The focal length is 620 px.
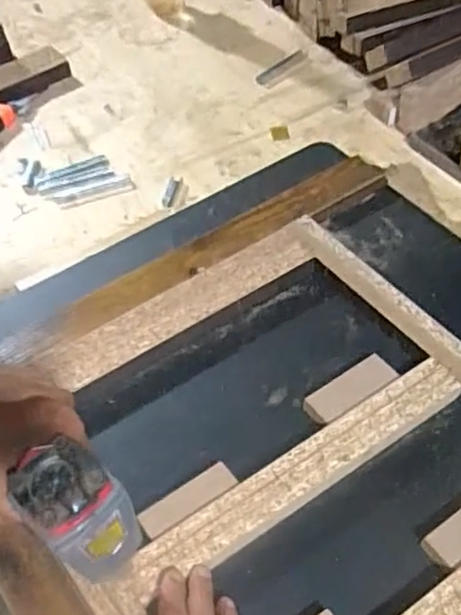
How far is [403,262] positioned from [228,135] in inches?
12.12

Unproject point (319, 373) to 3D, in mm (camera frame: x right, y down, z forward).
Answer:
(78, 60, 548)

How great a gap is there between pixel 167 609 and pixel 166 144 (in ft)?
1.94

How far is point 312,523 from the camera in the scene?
45.9cm

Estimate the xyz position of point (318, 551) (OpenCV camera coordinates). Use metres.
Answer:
(0.066, 0.183, 0.440)

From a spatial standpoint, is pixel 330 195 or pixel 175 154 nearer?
pixel 330 195

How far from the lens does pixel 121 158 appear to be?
0.80 metres

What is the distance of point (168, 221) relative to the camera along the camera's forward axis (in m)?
0.71

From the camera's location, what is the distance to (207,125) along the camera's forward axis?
0.85m

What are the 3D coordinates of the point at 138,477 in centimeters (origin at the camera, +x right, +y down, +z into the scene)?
(-7.4, 13.5, 48.1)

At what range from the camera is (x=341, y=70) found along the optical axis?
0.92 m

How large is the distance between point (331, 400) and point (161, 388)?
0.15m

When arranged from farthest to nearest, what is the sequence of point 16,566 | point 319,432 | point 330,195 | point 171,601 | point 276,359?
point 330,195, point 276,359, point 319,432, point 16,566, point 171,601

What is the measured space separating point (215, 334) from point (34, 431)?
26.7 cm

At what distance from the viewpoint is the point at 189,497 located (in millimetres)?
458

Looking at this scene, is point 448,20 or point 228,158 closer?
point 228,158

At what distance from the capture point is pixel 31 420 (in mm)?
339

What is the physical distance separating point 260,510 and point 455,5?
2.544 ft

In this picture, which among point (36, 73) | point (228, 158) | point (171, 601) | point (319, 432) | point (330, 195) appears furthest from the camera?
point (36, 73)

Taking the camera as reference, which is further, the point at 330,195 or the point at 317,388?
the point at 330,195

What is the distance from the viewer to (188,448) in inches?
19.83

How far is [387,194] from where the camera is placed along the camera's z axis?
0.71 m

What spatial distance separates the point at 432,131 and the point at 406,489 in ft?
1.58
